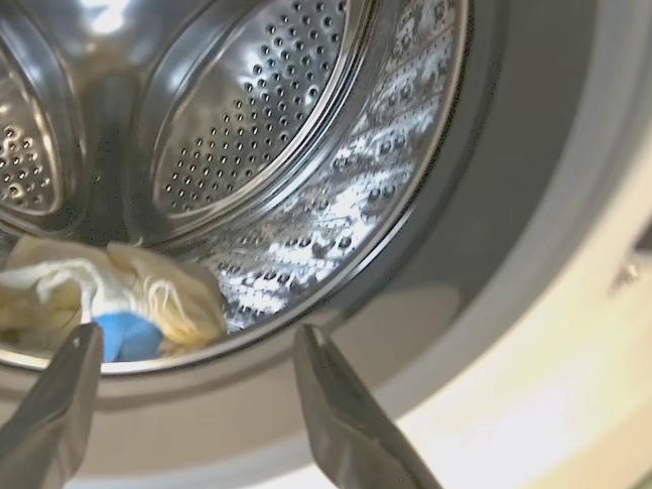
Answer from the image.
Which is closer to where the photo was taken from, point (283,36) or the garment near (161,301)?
Should be the garment near (161,301).
